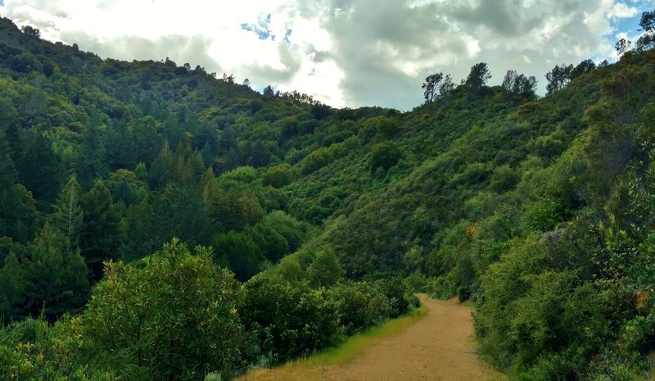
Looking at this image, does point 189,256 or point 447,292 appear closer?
point 189,256

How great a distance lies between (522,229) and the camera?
18.1 m

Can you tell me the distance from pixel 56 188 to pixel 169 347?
188ft

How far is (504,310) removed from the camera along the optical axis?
37.0 feet

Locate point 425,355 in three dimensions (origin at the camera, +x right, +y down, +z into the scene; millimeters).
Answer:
(2861, 4812, 13125)

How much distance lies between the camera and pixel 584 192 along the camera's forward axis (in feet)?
51.6

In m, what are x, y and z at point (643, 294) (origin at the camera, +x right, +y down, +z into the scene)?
(5.84, 1.92, 8.30)

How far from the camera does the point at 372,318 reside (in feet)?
56.2

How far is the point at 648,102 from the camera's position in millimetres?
16141

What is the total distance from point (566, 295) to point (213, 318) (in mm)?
7233

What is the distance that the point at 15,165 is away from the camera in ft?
177

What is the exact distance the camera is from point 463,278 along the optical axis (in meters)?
26.9

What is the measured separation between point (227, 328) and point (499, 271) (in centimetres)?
771

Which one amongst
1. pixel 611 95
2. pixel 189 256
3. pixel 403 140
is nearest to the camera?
pixel 189 256

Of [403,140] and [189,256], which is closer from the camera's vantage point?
[189,256]

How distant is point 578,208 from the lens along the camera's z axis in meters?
16.5

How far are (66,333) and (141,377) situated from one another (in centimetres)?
153

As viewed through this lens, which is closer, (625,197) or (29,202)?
(625,197)

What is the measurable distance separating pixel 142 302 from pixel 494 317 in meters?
8.57

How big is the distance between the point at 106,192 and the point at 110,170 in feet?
108

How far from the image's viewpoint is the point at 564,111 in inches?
1800

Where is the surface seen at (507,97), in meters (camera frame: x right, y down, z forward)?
(29.75, -15.32, 74.31)

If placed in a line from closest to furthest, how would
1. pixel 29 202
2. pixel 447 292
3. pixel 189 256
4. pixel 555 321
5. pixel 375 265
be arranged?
pixel 189 256, pixel 555 321, pixel 447 292, pixel 375 265, pixel 29 202
